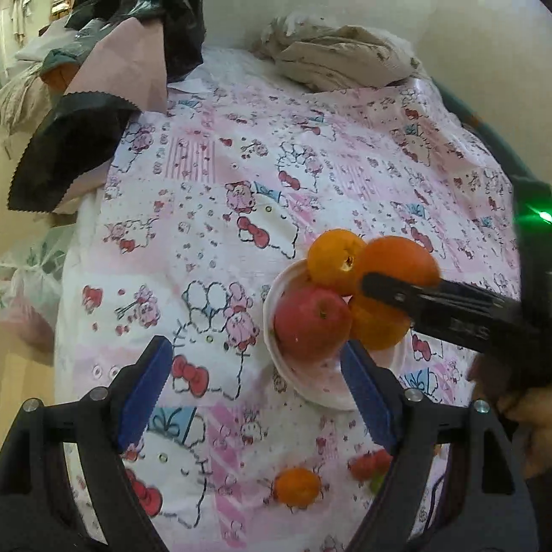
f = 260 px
Input: In image coordinates, must the mandarin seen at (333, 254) move up or down to reach the white bowl seen at (321, 384)?
Output: Down
Input: Does the red apple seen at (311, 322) measure narrower than 10 centimeters?
Output: Yep
